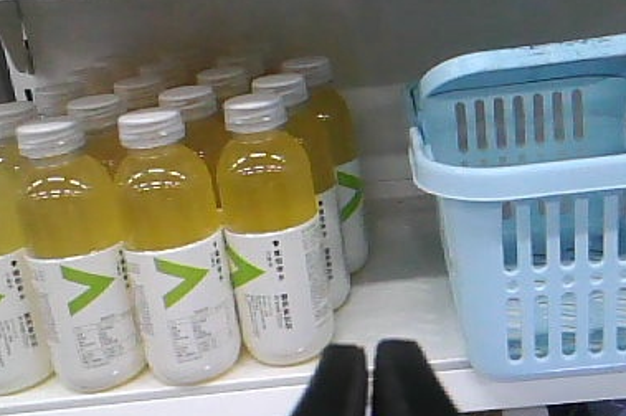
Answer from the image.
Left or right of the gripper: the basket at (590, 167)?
Right for the basket at (590, 167).
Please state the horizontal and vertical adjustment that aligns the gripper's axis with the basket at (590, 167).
It's 0.122 meters to the right and 0.078 meters down.
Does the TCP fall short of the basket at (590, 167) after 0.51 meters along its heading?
no
